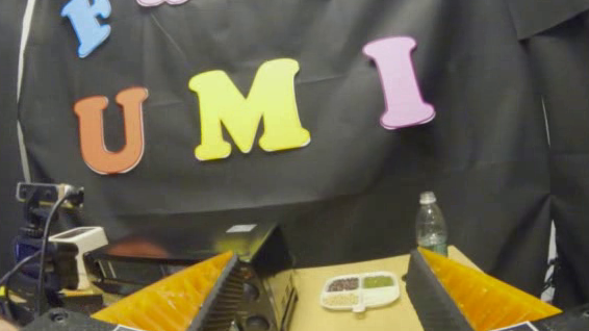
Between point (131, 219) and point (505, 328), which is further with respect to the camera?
point (131, 219)

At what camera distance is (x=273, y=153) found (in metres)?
0.97

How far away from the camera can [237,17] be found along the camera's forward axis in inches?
38.11

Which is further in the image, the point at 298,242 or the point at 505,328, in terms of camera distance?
the point at 298,242

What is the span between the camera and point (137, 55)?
989 mm

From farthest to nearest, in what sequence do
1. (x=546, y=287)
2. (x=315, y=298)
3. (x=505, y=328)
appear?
(x=546, y=287) → (x=315, y=298) → (x=505, y=328)

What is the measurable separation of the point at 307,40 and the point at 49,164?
1.07 metres

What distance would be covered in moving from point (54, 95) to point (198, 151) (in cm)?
65.7

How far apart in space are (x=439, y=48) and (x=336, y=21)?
33.0 centimetres

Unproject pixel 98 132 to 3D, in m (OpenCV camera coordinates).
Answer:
(-0.675, -0.104, 0.999)

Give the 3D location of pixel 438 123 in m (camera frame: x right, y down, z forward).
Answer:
(0.416, -0.131, 0.901)

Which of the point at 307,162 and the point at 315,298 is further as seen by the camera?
the point at 307,162

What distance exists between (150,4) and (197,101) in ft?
1.50

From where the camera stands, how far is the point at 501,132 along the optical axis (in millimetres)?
850

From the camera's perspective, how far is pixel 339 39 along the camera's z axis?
3.051ft

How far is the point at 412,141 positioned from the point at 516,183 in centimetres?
37.0

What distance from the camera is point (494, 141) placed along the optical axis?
85.8cm

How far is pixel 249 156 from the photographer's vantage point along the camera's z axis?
98.0 cm

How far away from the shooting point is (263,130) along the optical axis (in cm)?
97.8

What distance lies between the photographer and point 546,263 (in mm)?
857

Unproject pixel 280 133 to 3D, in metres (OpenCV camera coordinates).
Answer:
(-0.041, -0.103, 0.970)

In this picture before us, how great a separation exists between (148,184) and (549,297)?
1460 mm

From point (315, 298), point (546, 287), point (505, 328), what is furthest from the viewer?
point (546, 287)
